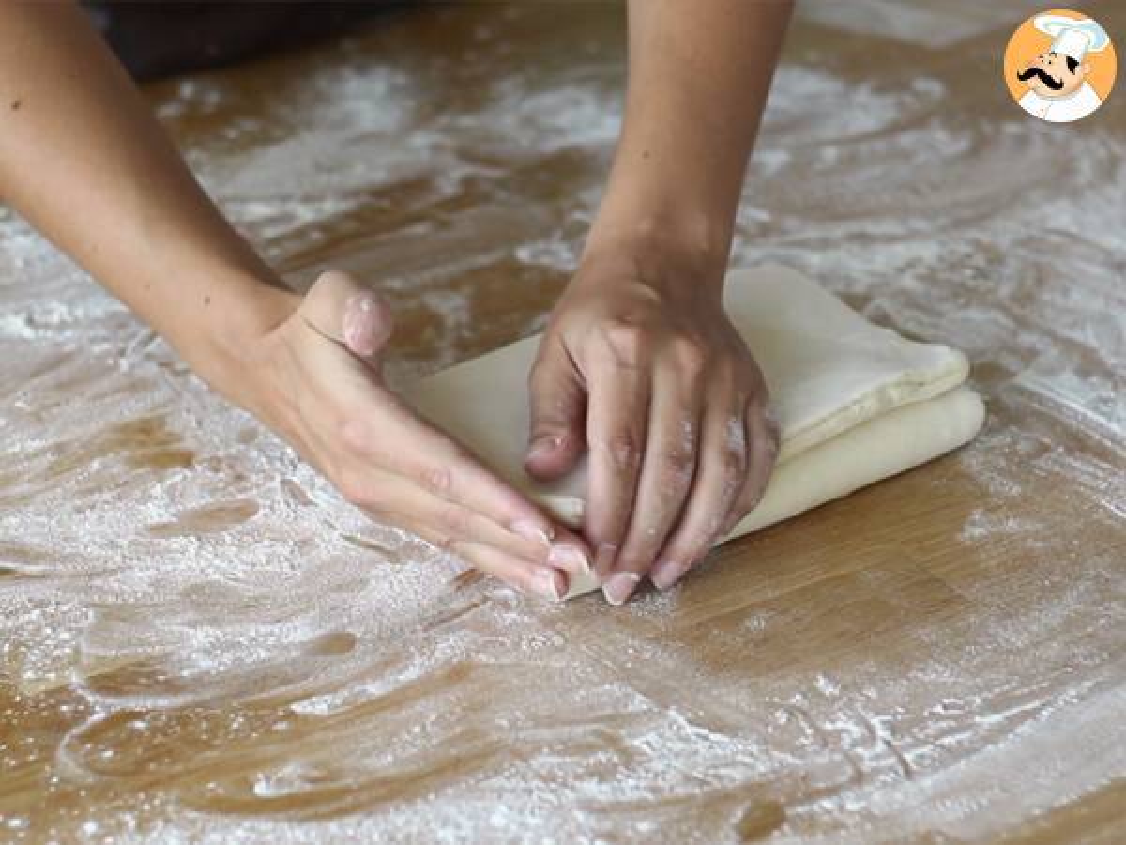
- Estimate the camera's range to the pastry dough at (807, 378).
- 1184 mm.
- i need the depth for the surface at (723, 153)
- 1231 mm.
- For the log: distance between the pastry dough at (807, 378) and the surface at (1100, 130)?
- 482 mm.
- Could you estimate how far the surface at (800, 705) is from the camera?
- 1056 mm.
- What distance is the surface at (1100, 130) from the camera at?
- 1572 mm.
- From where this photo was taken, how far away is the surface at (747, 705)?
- 1057 mm.
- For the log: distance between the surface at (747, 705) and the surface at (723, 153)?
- 315 mm.
